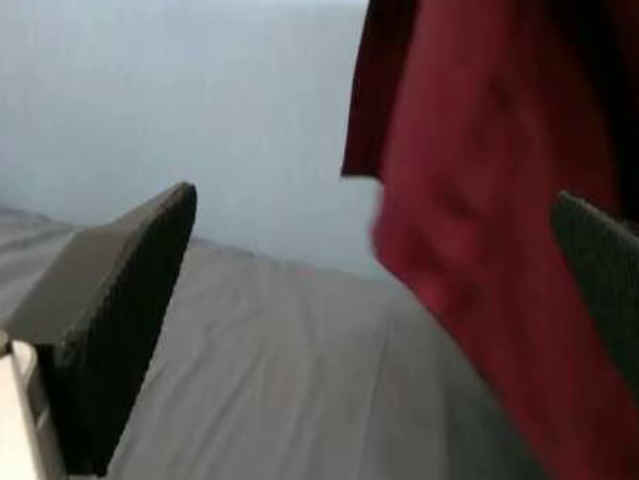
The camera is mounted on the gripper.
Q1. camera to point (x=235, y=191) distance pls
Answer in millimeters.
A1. 800 mm

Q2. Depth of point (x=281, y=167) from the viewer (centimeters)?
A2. 77.4 cm

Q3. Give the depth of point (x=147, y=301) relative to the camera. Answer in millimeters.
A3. 104 mm

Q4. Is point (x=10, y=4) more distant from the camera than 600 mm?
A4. yep

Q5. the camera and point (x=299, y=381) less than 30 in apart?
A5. yep

